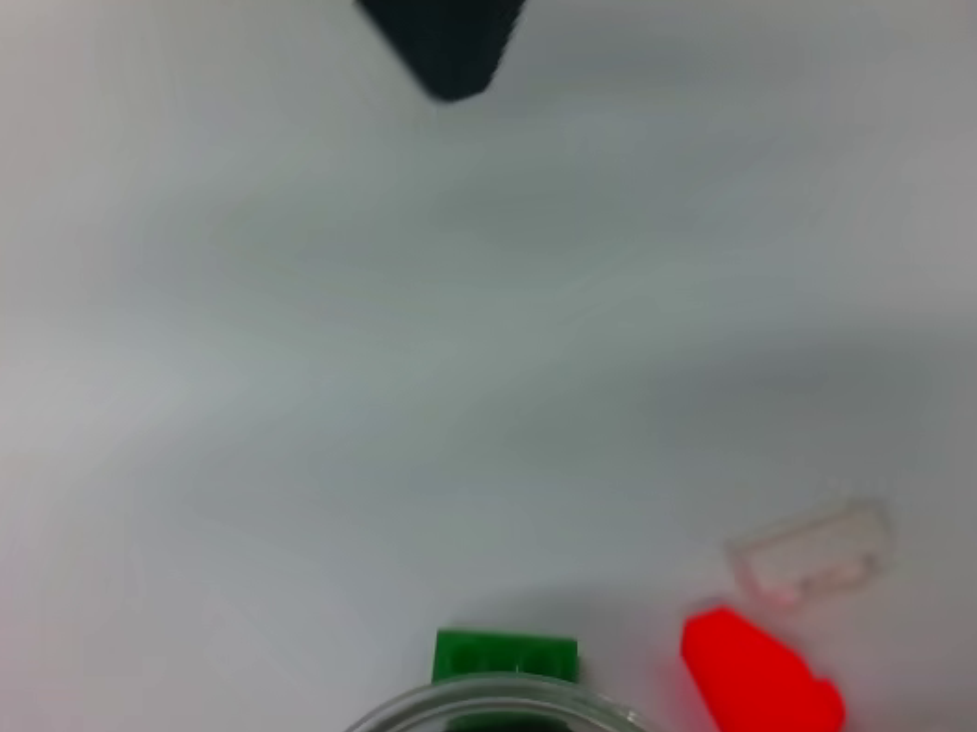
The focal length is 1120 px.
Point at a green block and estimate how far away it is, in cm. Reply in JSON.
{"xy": [504, 653], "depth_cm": 24.3}
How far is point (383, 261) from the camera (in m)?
0.328
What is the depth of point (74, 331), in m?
0.323
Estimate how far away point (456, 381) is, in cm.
29.9
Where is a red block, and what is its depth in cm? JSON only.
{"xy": [763, 701], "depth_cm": 22.9}
